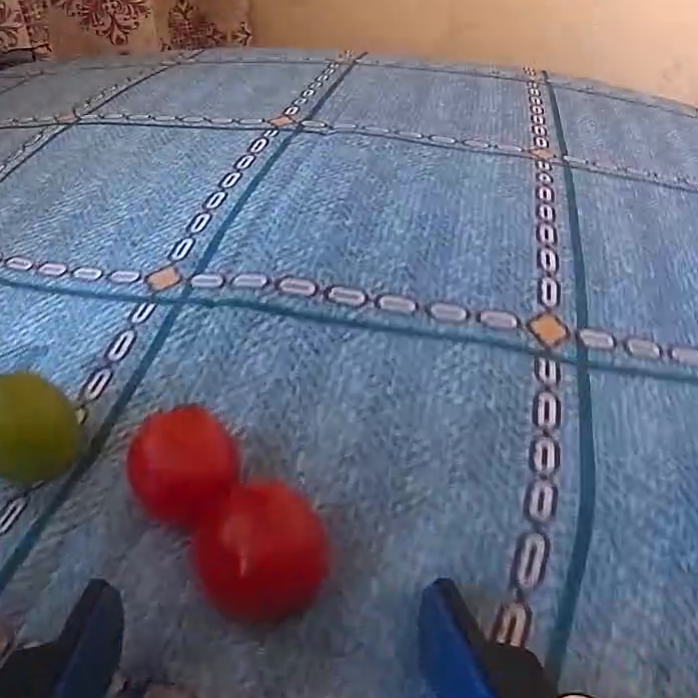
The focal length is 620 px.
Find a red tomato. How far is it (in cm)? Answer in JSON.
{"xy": [263, 543], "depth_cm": 11.6}
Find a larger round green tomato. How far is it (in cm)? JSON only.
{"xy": [24, 430], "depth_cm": 14.2}
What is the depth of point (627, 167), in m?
0.231
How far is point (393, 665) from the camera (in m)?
0.117
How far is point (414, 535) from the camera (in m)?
0.135
